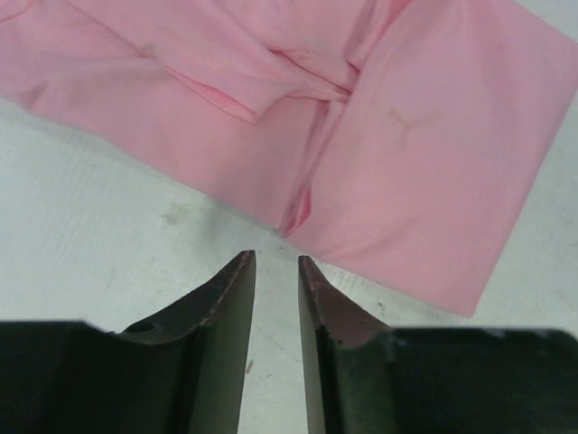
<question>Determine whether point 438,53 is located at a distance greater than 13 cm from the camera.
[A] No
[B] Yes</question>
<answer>[B] Yes</answer>
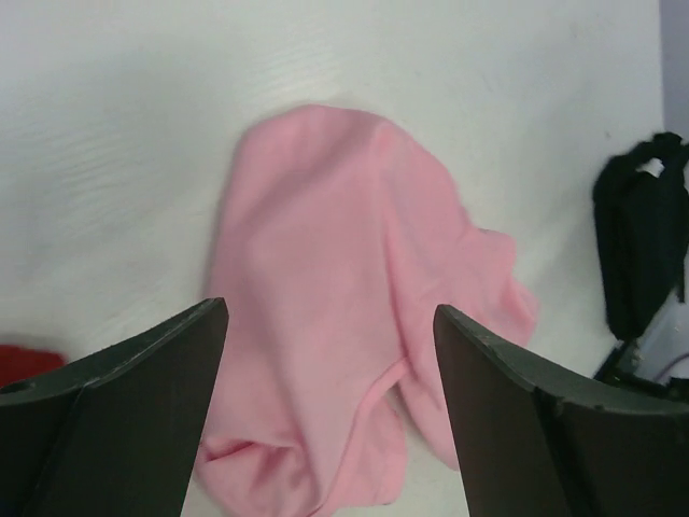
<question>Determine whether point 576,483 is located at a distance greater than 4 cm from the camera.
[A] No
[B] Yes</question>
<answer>[B] Yes</answer>
